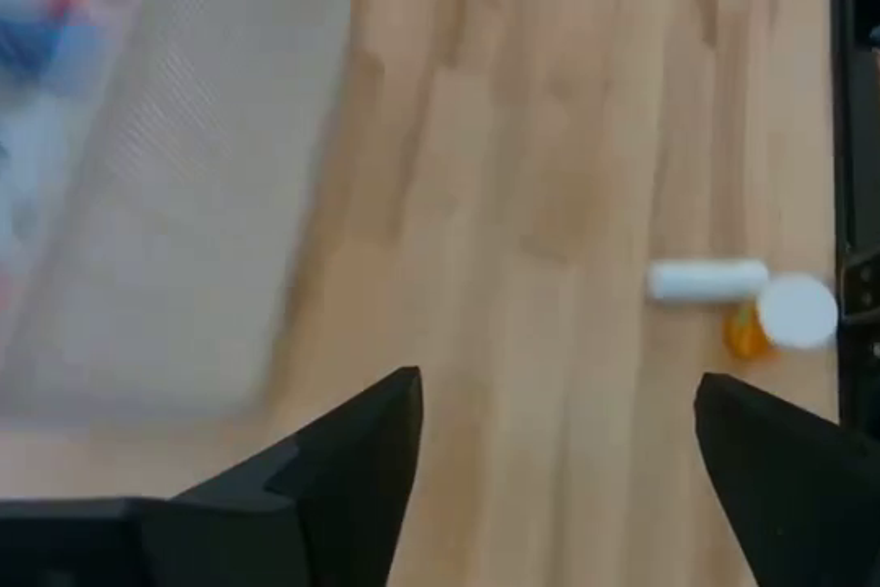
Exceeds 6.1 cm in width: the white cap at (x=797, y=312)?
no
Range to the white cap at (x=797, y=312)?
30.0 cm
